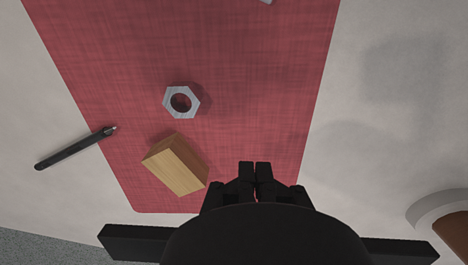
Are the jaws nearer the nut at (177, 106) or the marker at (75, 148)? the nut
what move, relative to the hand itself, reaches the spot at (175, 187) left: 85 mm, down: 81 mm, forward: 53 mm
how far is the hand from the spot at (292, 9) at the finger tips around 128 mm
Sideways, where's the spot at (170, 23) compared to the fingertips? left: 70 mm
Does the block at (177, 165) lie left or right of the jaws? left
